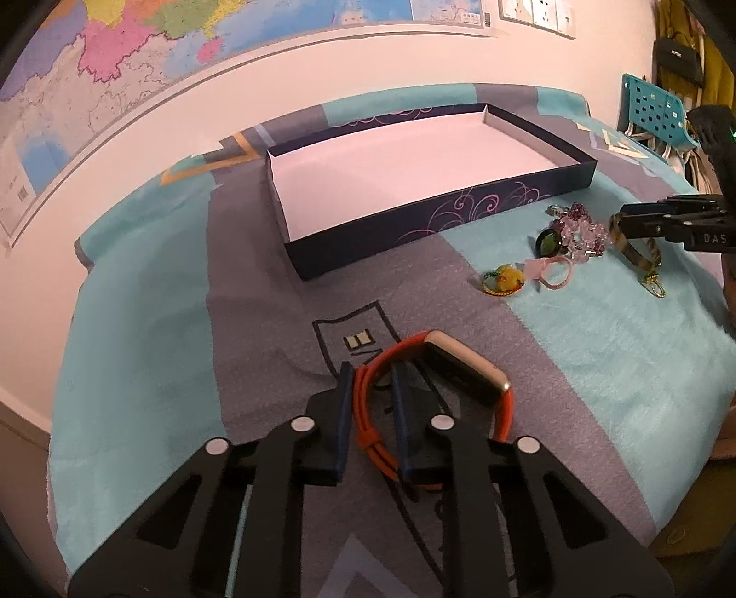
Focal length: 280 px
In the real scene, the orange-strapped watch at (465, 373) and the yellow charm at (504, 278) are separated by 2.5 inches, point to point.
The estimated depth of the orange-strapped watch at (465, 373) from the camera is 4.4 inches.
In this image, the depth of the green stone at (548, 242) is roughly 6.3 inches.
From the empty dark blue box at (414, 221) to the green stone at (548, 242) it is 3.7 inches.
